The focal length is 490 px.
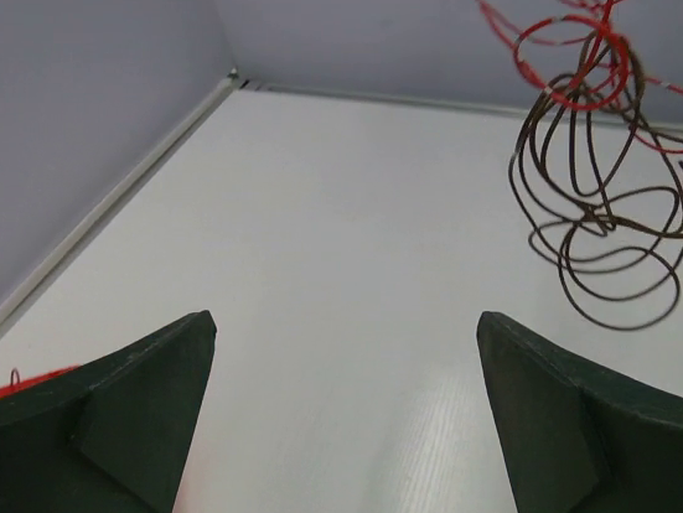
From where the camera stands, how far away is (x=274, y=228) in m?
0.521

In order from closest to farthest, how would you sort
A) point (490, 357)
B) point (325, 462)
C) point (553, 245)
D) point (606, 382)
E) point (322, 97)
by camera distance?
point (606, 382)
point (490, 357)
point (325, 462)
point (553, 245)
point (322, 97)

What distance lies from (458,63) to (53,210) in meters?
0.526

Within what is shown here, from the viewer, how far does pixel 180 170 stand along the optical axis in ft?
2.028

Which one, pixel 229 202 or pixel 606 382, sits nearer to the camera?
pixel 606 382

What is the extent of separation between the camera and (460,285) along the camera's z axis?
434 millimetres

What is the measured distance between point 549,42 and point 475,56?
92 mm

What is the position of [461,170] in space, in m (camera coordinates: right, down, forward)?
(0.134, -0.096, 0.537)

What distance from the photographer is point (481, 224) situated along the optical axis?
0.479 metres

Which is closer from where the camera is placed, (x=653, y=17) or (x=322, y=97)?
(x=653, y=17)

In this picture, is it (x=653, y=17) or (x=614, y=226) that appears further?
(x=653, y=17)

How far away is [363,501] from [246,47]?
67.5cm

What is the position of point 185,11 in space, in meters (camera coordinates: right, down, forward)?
(-0.213, -0.334, 0.676)

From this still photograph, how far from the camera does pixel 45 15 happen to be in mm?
509

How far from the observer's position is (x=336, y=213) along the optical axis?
521 mm

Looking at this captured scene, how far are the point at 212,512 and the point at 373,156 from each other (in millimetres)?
403

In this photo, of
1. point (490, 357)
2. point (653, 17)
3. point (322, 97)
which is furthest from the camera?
point (322, 97)

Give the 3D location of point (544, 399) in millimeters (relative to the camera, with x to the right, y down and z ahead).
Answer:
(41, 29, 95)

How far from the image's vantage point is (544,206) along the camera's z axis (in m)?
0.481

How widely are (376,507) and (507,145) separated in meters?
0.415

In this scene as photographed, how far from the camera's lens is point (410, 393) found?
373 mm

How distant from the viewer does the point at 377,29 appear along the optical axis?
2.142 feet

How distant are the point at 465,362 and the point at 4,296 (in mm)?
477
